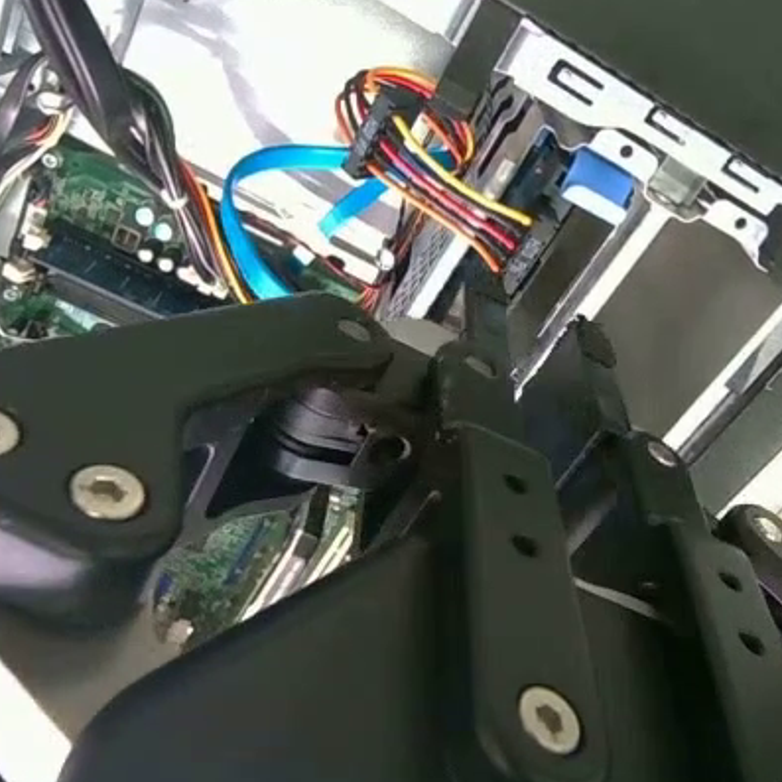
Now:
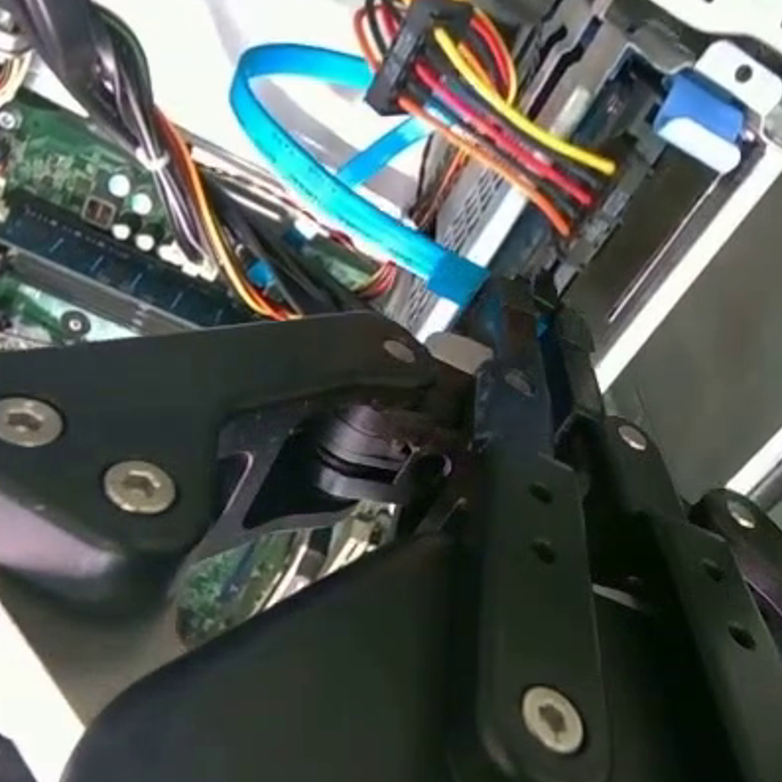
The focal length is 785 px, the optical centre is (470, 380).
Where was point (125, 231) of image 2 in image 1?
[148, 255]
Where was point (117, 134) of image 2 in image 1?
[144, 176]
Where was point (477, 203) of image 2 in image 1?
[438, 241]
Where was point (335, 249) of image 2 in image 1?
[329, 272]
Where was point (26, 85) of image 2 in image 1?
[68, 132]
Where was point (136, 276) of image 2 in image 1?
[158, 294]
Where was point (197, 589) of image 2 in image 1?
[206, 574]
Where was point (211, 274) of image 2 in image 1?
[222, 293]
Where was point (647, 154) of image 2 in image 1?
[558, 211]
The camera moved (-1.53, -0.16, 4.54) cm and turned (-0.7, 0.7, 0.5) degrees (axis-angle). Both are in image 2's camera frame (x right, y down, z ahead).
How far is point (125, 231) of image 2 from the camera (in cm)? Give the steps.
Match in image 1: (148, 255)
Lens distortion: small
With the camera's turn undone = (148, 255) rotated by (0.7, -0.7, -0.5) degrees = (135, 247)
Parallax in y = 247 − 231 = 16 px
Pixels from centre = 247 − 380 = -133 px
Depth = (focal length × move down − pixels from centre × move ahead) / parallax = (785 × (-0.16) − (-133) × 4.54) / 16 = (-125.6 − (-603.82)) / 16 = 478.22 / 16 = 29.9 cm
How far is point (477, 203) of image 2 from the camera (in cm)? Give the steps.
Match in image 1: (438, 241)
Lens distortion: small
With the camera's turn undone = (438, 241) rotated by (0.7, -0.7, -0.5) degrees = (427, 231)
Parallax in x = 427 − 477 = -50 px
Pixels from centre = 427 − 470 = -43 px
Depth = (focal length × move right − pixels from centre × move ahead) / parallax = (785 × (-1.53) − (-43) × 4.54) / (-50) = (-1201.05 − (-195.22)) / (-50) = -1005.83 / (-50) = 20.1 cm
